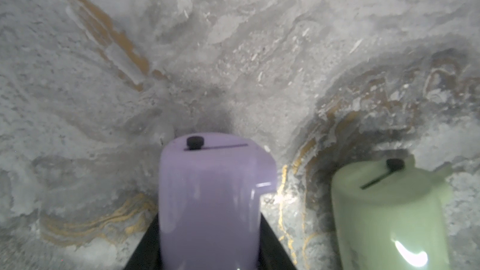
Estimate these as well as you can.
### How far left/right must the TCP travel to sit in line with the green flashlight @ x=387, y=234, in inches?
Right by 2.7 inches

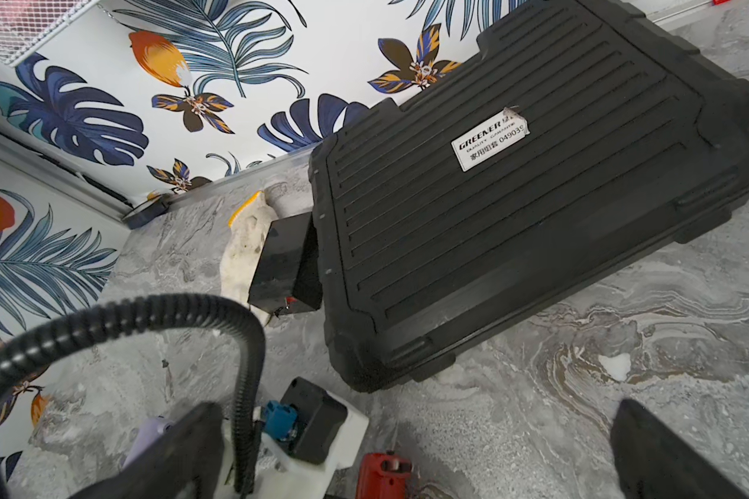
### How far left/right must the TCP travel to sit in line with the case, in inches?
Right by 3.0 inches

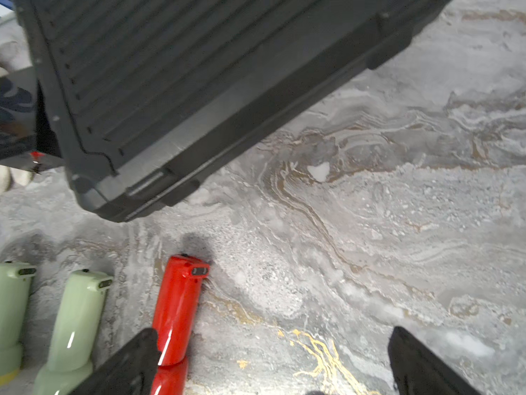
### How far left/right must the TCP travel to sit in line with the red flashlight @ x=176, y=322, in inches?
Left by 3.6 inches

